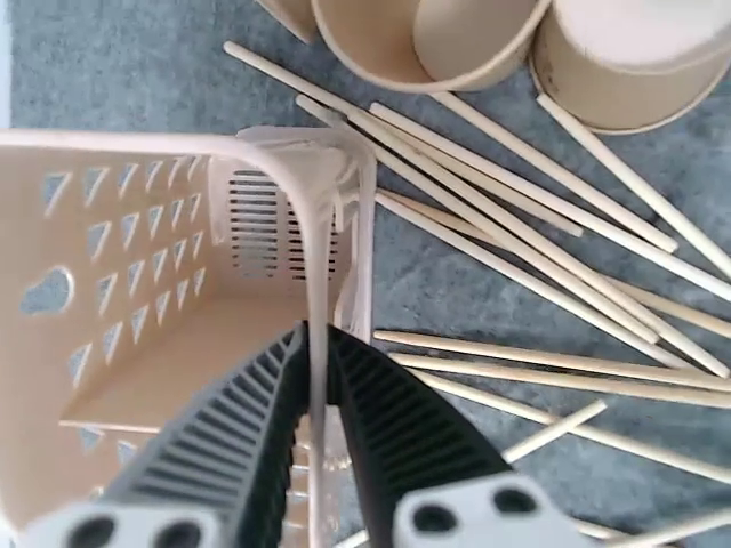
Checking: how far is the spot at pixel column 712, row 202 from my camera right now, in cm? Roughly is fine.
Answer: The depth is 21 cm.
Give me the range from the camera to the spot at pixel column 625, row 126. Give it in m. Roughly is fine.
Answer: Looks like 0.21 m.
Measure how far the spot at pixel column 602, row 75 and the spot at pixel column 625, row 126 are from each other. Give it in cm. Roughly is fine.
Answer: My estimate is 6 cm.
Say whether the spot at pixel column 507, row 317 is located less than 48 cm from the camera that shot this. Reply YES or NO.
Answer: YES.
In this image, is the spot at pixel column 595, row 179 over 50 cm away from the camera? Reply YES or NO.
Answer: NO.
